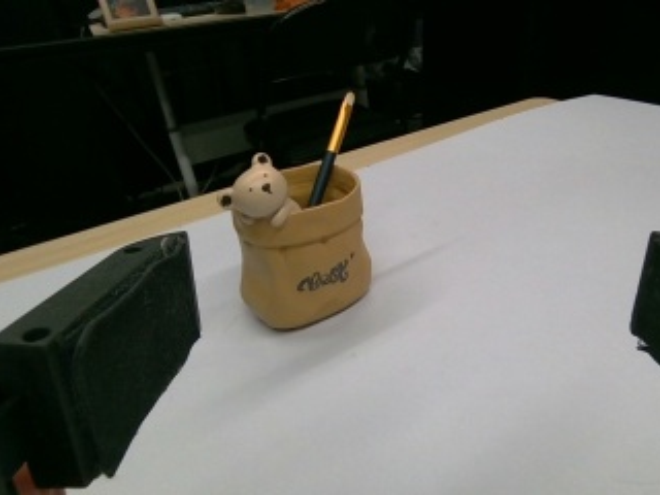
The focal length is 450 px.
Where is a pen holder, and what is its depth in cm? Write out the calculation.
Pixel: (306, 260)
Endpoints: (243, 257), (361, 241)
Span in the image = √((361 − 243)² + (257 − 241)²) = 119 px
True span ≈ 7.0 cm
Depth = focal length × true span ÷ span in the image = 450 × 7.0 ÷ 119 = 26.5 cm
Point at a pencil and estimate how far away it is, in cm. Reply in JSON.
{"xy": [326, 161], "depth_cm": 28.5}
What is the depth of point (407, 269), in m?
0.322
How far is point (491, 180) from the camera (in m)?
0.433
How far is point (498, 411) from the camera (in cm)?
21.7
